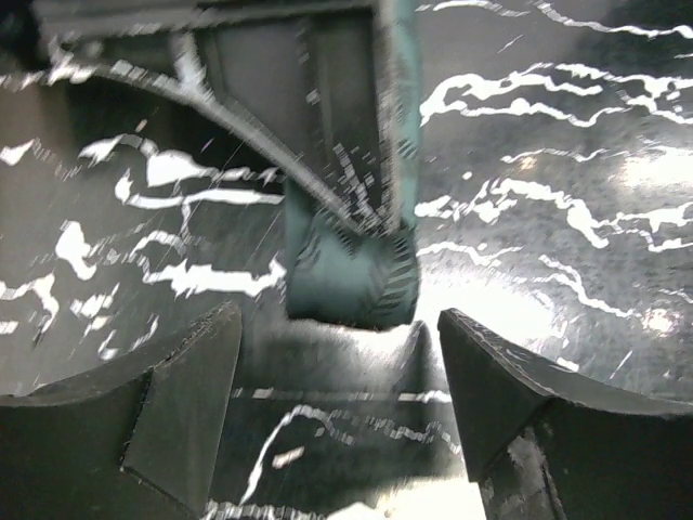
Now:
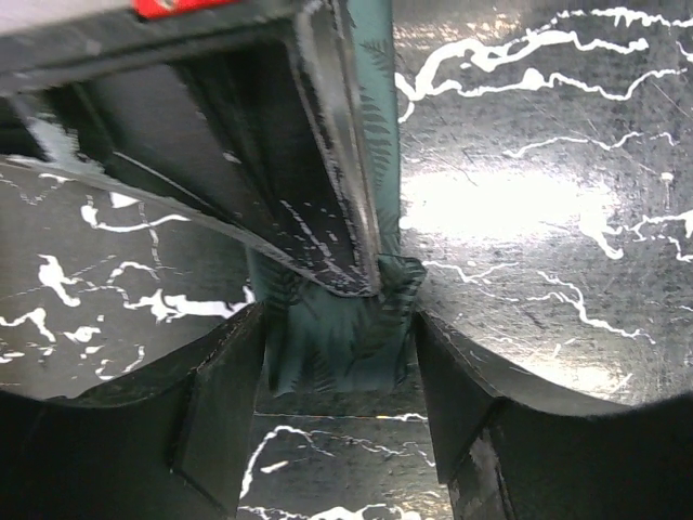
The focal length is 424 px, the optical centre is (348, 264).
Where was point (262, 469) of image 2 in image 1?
[275, 458]
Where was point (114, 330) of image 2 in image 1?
[126, 305]
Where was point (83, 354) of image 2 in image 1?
[86, 330]
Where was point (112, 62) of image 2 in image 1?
moved
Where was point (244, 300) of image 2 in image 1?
[270, 272]
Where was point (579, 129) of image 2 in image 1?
[558, 145]
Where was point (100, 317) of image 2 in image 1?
[113, 291]
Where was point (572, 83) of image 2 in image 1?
[547, 112]
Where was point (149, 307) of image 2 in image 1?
[170, 281]
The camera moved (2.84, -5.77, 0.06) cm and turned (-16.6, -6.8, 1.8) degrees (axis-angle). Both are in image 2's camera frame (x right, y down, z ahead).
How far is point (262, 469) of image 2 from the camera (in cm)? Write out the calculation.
Match in image 1: (275, 458)
Lens distortion: small
Without the rotation = (275, 458) rotated by (16.6, 6.8, -1.8) degrees = (334, 323)
Parallax in y = 323 - 469 = -146 px
Pixels from centre = 323 - 264 = 59 px
Depth = (focal length * move down - pixels from centre * move ahead) / parallax = (424 * (-5.77) - 59 * 0.06) / (-146) = (-2446.48 - 3.54) / (-146) = -2450.02 / (-146) = 16.8 cm
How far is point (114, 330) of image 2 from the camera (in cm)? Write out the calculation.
Match in image 1: (126, 305)
Lens distortion: small
Without the rotation = (126, 305) rotated by (16.6, 6.8, -1.8) degrees = (184, 188)
Parallax in y = 188 - 330 = -142 px
Pixels from centre = 188 - 264 = -76 px
Depth = (focal length * move down - pixels from centre * move ahead) / parallax = (424 * (-5.77) - (-76) * 0.06) / (-142) = (-2446.48 - (-4.56)) / (-142) = -2441.92 / (-142) = 17.2 cm
